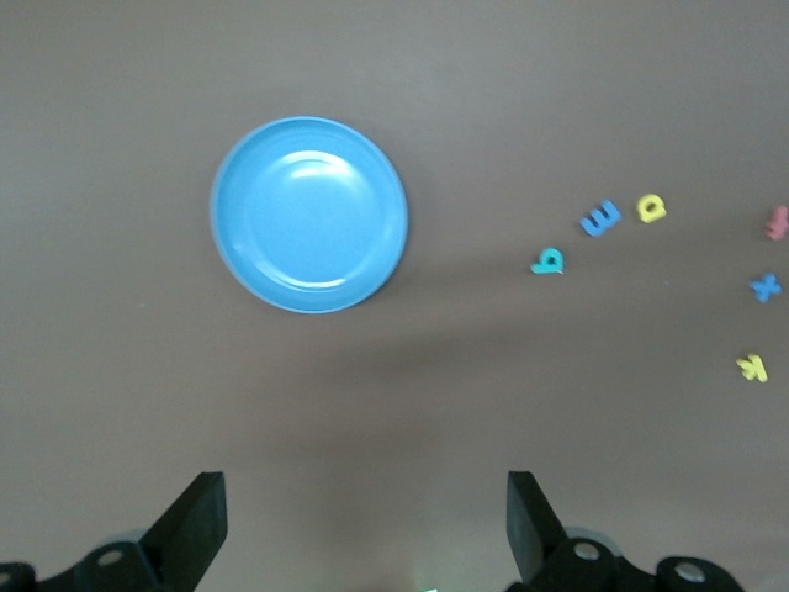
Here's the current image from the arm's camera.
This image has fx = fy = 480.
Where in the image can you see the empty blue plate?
(310, 213)
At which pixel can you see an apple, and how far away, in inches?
No apple in view, so I can't say.
